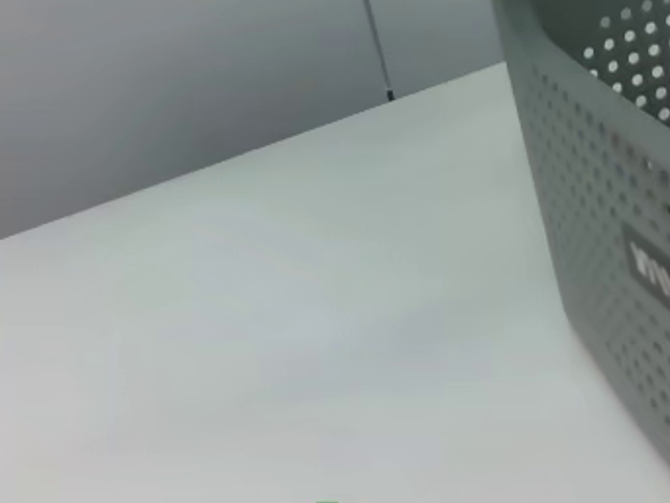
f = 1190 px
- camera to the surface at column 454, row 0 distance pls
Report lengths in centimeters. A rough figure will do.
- about 88 centimeters
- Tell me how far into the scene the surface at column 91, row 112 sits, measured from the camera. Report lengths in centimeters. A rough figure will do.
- about 89 centimeters
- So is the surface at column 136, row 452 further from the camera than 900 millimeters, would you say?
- no
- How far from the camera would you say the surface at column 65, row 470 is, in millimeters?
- about 539 millimeters
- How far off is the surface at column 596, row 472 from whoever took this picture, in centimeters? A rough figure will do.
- about 45 centimeters
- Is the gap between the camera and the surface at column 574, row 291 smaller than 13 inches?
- no
